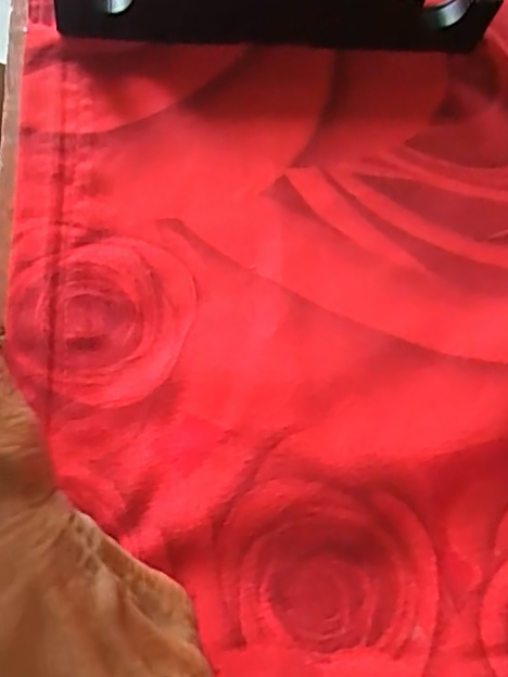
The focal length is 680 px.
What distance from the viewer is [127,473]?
231 millimetres

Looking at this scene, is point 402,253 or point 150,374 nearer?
point 150,374

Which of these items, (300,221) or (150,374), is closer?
(150,374)

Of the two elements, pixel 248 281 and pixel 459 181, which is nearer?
pixel 248 281

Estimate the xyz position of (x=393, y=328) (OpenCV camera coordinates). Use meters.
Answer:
(0.053, -0.004, 0.269)

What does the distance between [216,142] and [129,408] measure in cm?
12.5

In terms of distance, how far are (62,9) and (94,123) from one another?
54 mm

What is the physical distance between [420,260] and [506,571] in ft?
0.396

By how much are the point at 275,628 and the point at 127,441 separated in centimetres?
7.8

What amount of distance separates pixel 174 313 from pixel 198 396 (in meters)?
0.036

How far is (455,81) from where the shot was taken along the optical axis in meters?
0.323

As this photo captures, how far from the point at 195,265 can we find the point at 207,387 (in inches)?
2.11

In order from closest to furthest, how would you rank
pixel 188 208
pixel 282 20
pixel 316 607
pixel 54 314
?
1. pixel 316 607
2. pixel 54 314
3. pixel 188 208
4. pixel 282 20

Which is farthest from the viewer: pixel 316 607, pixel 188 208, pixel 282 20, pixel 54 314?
pixel 282 20

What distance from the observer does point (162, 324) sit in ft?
0.835

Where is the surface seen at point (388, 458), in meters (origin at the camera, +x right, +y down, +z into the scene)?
(0.046, 0.042, 0.243)

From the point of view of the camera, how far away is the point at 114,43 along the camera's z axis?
0.303m

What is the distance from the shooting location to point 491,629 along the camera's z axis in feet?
0.754

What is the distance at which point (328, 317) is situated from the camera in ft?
0.867

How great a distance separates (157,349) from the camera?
250mm

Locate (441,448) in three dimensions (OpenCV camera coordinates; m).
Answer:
(0.065, 0.039, 0.248)

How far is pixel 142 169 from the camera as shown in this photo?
28.3 cm

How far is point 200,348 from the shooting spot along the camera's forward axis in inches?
9.86
